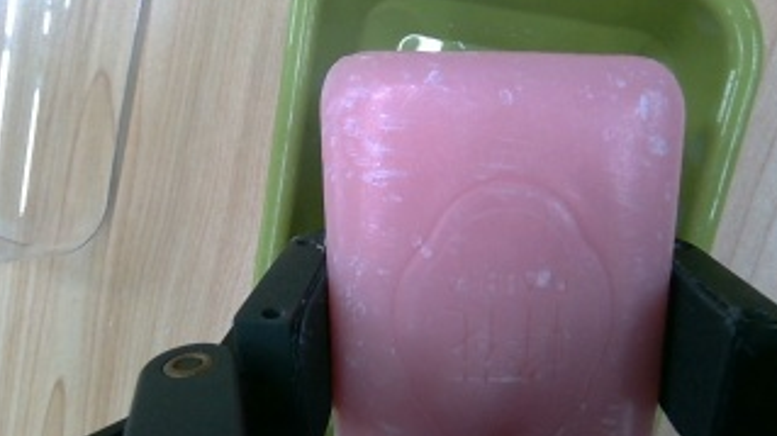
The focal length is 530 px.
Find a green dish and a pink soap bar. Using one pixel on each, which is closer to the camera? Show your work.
Green dish: at (671, 15), depth ≈ 10.3 cm
Pink soap bar: at (502, 154), depth ≈ 6.3 cm
Compare the depths: 6.3 < 10.3
Closer: pink soap bar
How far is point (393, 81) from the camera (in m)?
0.063
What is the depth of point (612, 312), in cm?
6.8
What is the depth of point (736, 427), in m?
0.066
